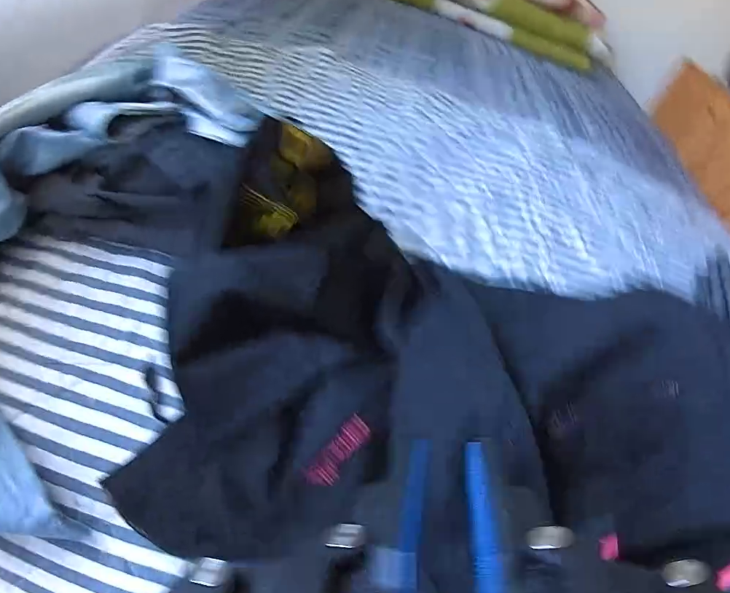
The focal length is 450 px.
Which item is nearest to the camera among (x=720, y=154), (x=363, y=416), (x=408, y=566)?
(x=408, y=566)

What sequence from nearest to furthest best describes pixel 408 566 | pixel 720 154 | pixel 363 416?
1. pixel 408 566
2. pixel 363 416
3. pixel 720 154

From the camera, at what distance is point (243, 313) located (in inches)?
10.79

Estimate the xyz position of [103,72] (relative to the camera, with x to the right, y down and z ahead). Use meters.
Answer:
(-0.272, -0.226, 0.361)

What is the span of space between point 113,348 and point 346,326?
0.603ft

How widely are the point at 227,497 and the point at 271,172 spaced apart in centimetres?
20.7

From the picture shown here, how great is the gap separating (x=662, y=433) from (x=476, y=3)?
1437mm

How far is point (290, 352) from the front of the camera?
0.888 feet

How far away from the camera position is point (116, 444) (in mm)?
266

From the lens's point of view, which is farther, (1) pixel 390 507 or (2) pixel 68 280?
(2) pixel 68 280

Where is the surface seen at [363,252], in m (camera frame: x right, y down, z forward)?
(-0.002, -0.032, 0.328)

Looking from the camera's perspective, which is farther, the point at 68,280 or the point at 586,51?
the point at 586,51

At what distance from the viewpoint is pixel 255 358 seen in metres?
0.270

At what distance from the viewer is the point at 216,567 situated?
2.66 inches

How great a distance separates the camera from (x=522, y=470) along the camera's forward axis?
0.216 meters

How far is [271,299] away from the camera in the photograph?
0.899 ft

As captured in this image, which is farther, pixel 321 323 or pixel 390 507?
pixel 321 323

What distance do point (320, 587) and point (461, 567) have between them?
7.01 inches

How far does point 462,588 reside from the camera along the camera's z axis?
0.649ft

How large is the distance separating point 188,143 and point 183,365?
185 mm

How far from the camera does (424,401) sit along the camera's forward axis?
250mm

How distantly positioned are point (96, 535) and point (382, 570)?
260 millimetres

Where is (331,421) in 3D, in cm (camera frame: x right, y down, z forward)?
(-2.0, 6.8, 24.4)
